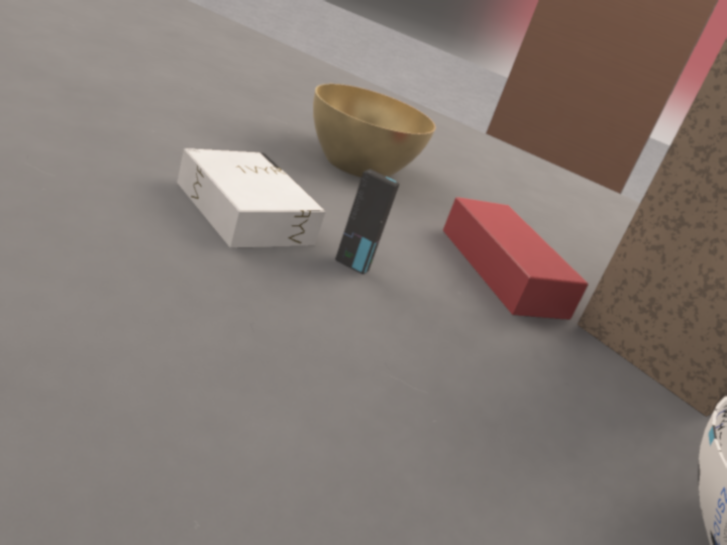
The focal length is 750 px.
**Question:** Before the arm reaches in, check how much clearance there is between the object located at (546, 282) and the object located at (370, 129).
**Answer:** 5.9 cm.

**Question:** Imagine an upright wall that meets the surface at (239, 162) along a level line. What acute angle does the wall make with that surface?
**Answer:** 90 degrees.

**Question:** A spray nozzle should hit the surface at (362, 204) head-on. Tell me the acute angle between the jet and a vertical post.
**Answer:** 90 degrees.

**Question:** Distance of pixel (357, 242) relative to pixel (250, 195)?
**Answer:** 6.6 cm.

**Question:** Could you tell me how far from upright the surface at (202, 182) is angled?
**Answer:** 0 degrees.

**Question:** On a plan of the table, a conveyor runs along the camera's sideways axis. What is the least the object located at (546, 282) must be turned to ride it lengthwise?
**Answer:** 71 degrees.

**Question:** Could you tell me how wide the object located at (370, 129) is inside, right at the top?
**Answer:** 9.4 cm.

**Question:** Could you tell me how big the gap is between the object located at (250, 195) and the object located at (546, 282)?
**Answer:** 10.9 cm.

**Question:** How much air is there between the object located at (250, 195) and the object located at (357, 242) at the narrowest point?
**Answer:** 1.6 cm.

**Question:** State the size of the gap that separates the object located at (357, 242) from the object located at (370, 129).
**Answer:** 12.0 cm.

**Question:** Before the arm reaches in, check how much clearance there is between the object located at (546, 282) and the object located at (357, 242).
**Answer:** 8.2 cm.

